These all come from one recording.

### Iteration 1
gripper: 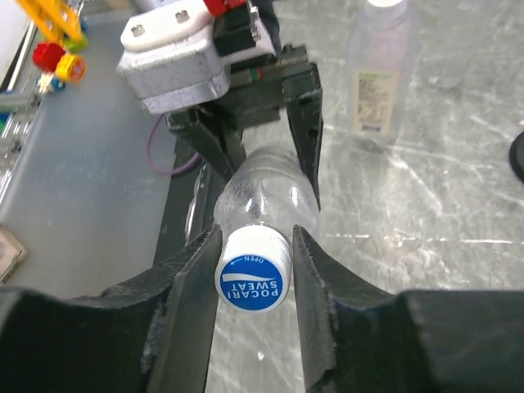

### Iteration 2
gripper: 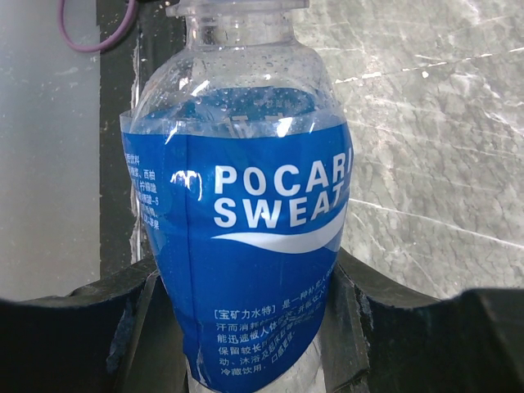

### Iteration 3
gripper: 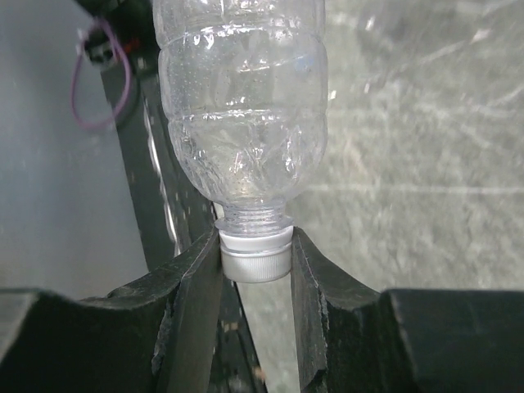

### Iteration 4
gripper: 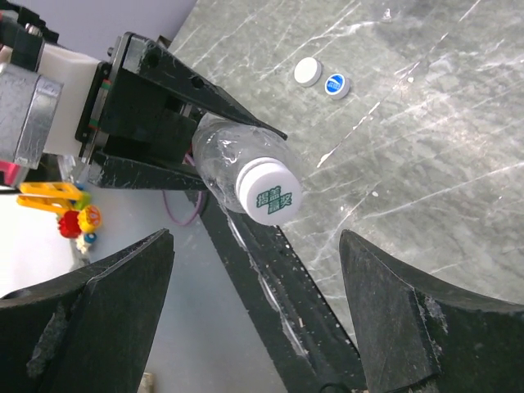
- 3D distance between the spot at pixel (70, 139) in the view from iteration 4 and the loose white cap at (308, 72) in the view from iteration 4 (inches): 14.0
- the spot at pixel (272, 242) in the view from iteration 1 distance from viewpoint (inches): 5.1
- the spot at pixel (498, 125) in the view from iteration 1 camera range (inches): 18.5
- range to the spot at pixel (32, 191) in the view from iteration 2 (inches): 16.1
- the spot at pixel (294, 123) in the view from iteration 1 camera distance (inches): 7.8
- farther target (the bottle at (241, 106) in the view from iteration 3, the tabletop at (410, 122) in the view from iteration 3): tabletop
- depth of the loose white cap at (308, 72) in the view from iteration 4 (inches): 18.2
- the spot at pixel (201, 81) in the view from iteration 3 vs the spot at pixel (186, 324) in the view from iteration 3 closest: spot at pixel (186, 324) in the view from iteration 3
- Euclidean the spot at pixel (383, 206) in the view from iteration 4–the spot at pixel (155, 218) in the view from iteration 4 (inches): 18.2
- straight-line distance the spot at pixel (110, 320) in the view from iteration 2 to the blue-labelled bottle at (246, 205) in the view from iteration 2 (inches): 1.3
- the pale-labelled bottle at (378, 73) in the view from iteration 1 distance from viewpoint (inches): 14.5
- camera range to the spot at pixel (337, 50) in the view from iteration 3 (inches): 18.2
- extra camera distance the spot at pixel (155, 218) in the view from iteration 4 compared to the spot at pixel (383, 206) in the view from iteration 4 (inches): 11.0
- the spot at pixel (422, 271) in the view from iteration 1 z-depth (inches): 16.7
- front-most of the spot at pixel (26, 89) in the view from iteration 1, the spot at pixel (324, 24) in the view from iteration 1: spot at pixel (324, 24) in the view from iteration 1
